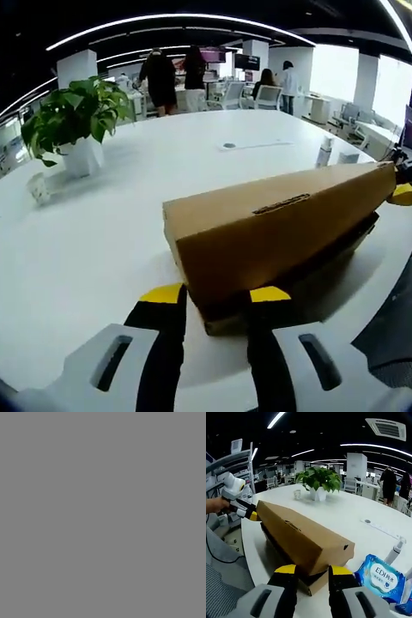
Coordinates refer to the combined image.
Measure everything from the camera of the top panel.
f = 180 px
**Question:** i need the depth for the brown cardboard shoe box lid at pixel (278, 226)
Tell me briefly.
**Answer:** I'd say 88 mm.

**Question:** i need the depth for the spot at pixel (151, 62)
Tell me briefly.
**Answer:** I'd say 1929 mm.

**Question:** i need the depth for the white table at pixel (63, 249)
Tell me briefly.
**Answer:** I'd say 272 mm.

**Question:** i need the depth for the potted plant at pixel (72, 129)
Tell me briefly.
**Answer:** I'd say 338 mm.

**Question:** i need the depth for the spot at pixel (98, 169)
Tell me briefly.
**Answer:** I'd say 503 mm.

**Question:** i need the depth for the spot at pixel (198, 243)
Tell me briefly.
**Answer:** I'd say 78 mm.

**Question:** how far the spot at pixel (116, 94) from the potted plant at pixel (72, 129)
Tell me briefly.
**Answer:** 192 mm or so.

